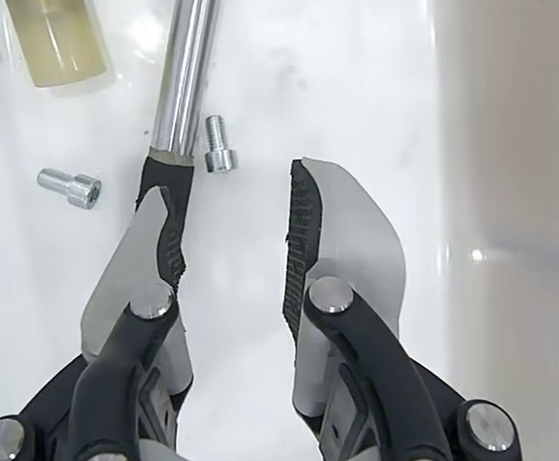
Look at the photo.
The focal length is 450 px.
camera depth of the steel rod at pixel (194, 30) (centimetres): 16.1
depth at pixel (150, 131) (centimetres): 17.1
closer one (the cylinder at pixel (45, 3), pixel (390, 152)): cylinder at pixel (45, 3)
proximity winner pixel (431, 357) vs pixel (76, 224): pixel (76, 224)
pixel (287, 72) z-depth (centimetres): 17.5
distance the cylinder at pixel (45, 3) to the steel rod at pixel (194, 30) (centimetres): 4.9
